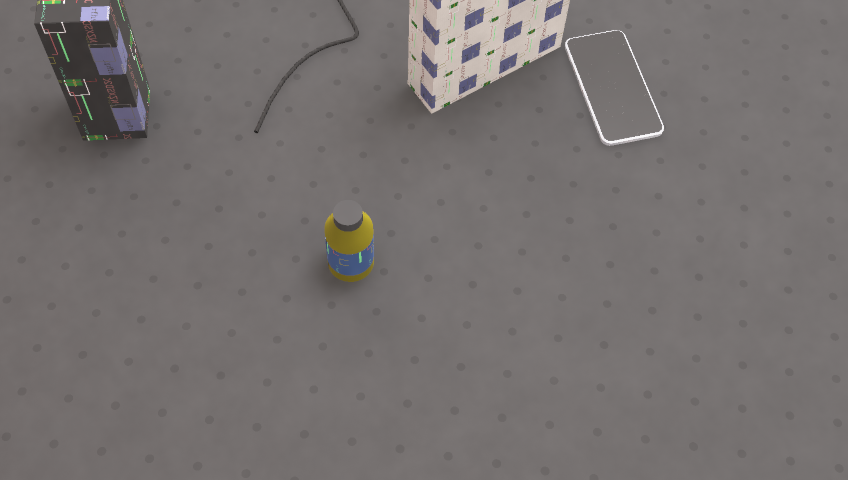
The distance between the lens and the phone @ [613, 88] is 1.3 m.
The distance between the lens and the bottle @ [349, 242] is 1.1 m.
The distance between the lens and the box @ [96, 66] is 1.2 m.
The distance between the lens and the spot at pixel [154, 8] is 1.4 m.
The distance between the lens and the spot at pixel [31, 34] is 1.4 m.
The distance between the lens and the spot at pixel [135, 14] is 1.4 m.
